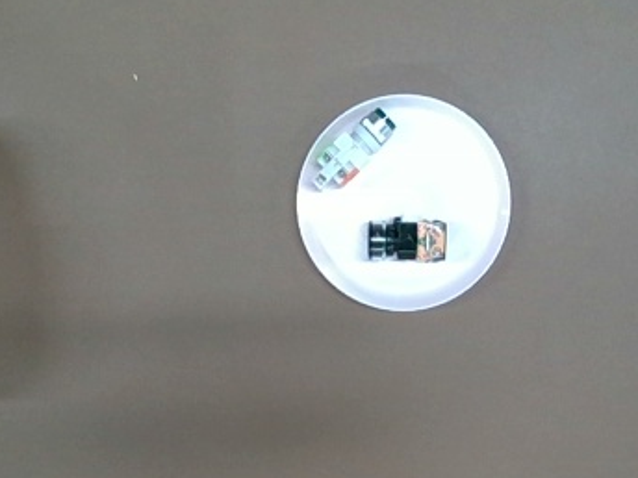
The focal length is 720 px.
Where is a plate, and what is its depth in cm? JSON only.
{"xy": [438, 167], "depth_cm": 62.6}
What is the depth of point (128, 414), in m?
0.675
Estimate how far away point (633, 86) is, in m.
0.614
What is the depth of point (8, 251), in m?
0.650
